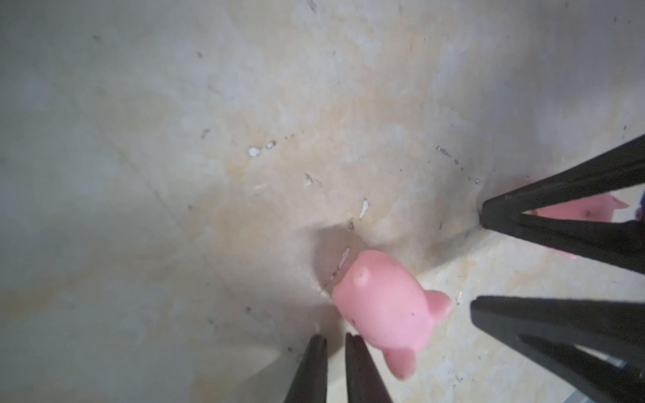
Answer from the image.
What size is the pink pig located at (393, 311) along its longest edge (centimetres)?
3.6
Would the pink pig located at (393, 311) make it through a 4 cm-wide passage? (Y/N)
Y
